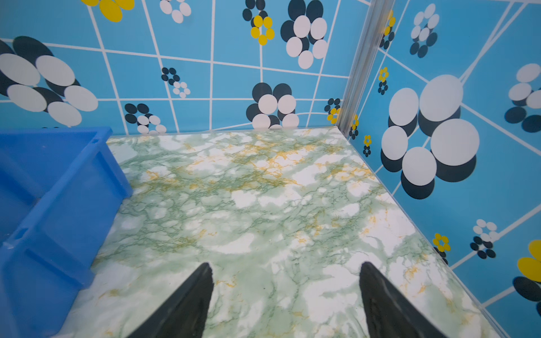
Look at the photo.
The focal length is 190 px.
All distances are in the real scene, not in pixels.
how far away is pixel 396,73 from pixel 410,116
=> 10.2 centimetres.
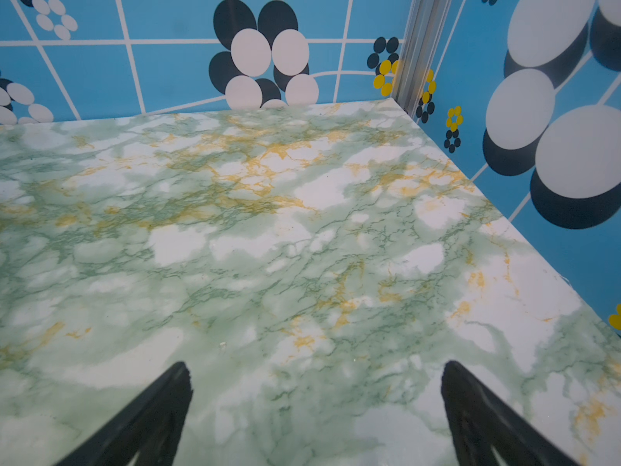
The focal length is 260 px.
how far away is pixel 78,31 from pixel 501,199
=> 54.6 centimetres.
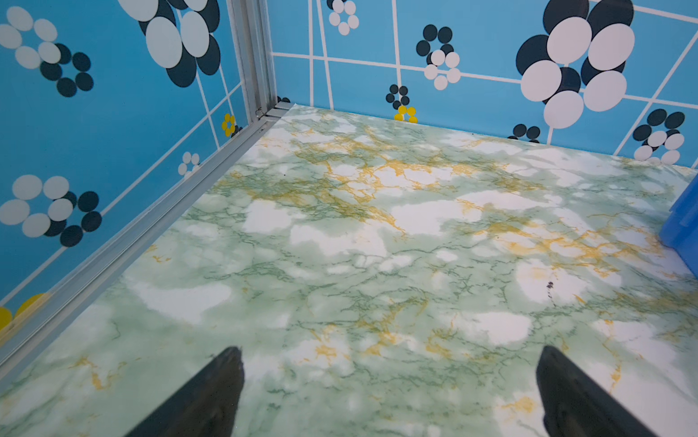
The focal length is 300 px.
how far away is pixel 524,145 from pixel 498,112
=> 7.1 centimetres.
